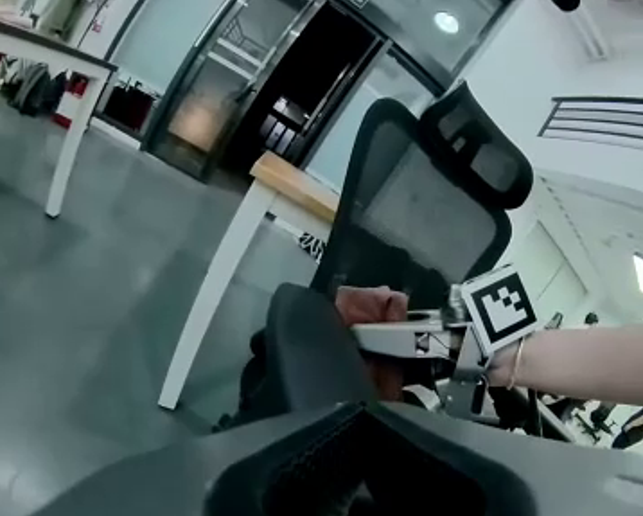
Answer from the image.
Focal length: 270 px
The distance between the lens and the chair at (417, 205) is 0.527 m.
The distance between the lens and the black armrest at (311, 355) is 0.193 m.
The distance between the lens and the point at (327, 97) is 2.830 m.
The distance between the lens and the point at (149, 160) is 2.579 m.
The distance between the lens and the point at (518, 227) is 3.421 m.
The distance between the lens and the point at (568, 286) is 4.243 m.
